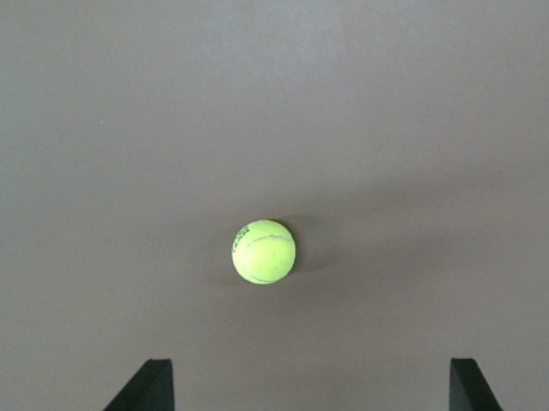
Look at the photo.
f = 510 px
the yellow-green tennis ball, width Somewhere near 6.3 centimetres.
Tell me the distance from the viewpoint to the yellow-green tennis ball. It's roughly 50.2 centimetres from the lens.
